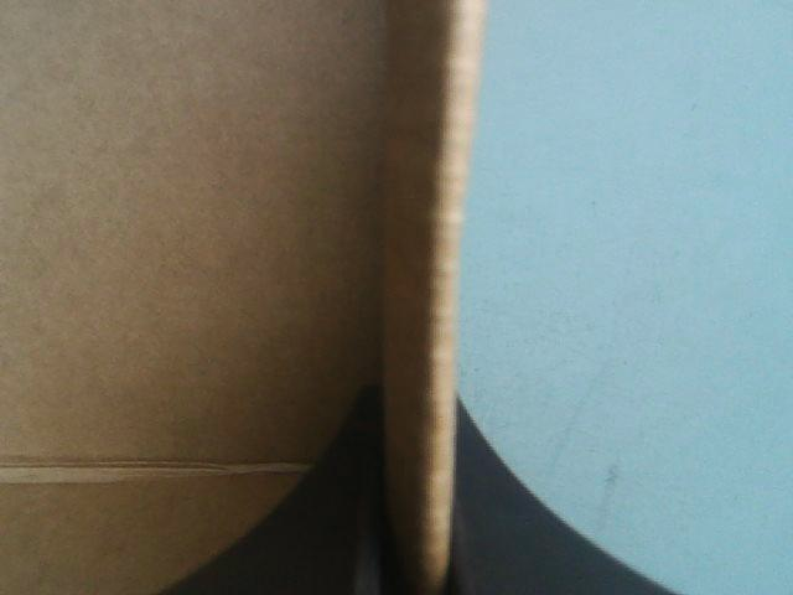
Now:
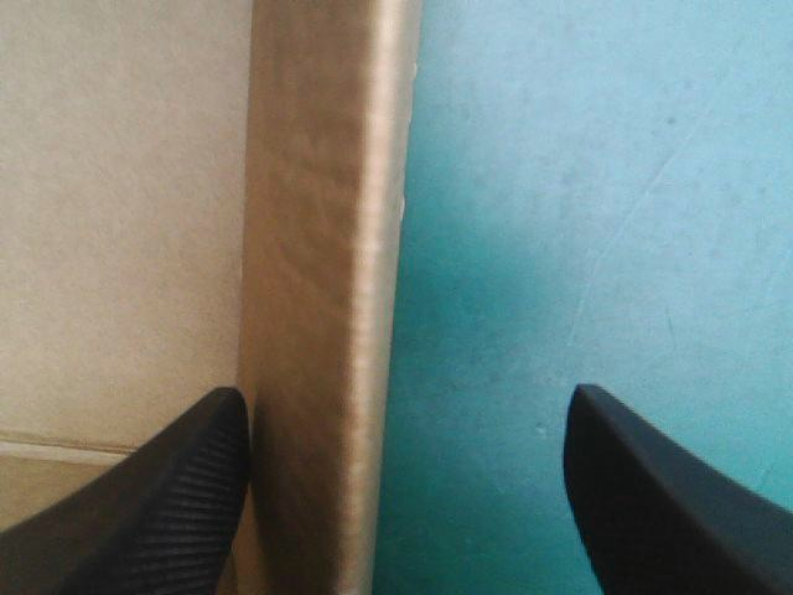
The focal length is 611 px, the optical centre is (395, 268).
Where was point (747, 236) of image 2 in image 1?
[484, 387]
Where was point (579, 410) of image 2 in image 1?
on the gripper
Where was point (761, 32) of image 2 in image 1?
[486, 288]
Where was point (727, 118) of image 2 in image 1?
[472, 326]
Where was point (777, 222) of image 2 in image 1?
[499, 382]
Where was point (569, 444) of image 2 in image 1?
on the gripper
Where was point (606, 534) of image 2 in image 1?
on the gripper
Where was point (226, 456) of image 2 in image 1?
on the gripper
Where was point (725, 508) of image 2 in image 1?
on the gripper
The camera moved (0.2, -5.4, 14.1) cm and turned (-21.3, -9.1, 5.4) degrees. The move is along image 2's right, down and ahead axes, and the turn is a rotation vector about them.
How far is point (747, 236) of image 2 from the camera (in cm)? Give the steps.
Match in image 1: (484, 387)
Lens distortion: small
With the camera's turn undone = (484, 387) rotated by (21.3, 9.1, -5.4) degrees = (588, 143)
Disparity in x = 588 - 747 = -159 px
Pixels from centre = 588 - 395 = 193 px
Depth = (focal length * move right - pixels from centre * move ahead) / disparity = (611 * 0.2 - 193 * 14.1) / (-159) = (122.2 - 2721.3) / (-159) = -2599.1 / (-159) = 16.3 cm
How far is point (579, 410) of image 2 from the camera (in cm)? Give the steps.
Match in image 1: it moves with the camera, so can't triangulate
Estimated depth ~ 11.2 cm
